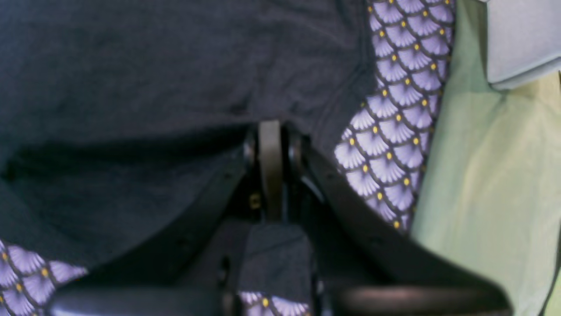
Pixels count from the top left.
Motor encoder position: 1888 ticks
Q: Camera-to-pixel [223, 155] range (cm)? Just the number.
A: 19.5
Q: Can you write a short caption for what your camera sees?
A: A gripper hovers over dark fabric spread on a surface with a purple and white scalloped pattern.
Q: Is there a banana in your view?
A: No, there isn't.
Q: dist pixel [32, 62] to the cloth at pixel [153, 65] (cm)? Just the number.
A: 9.5
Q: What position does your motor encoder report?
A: 1888 ticks
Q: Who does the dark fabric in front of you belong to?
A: I can't tell who owns it from the photo.
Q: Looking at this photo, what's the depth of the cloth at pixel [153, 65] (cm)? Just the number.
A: 20.4
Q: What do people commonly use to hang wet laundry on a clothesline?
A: Clothespins
